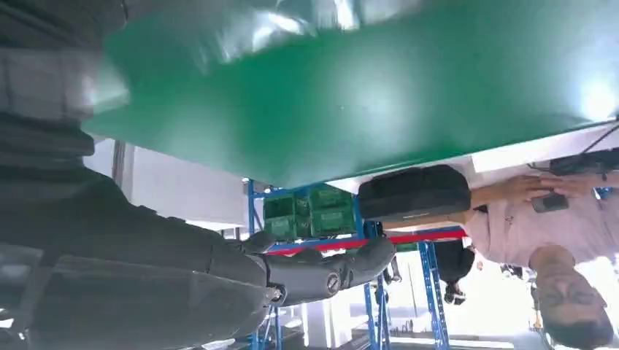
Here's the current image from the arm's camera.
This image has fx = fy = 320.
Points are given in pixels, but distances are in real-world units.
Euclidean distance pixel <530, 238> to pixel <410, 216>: 46 cm
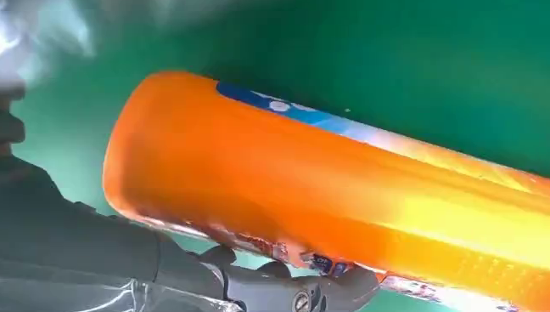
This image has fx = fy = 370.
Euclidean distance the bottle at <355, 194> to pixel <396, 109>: 6 cm
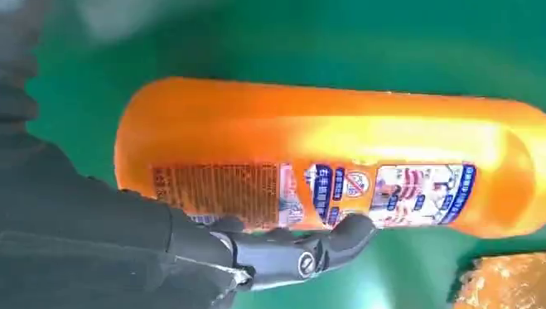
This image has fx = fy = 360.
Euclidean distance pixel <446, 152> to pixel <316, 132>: 7 cm
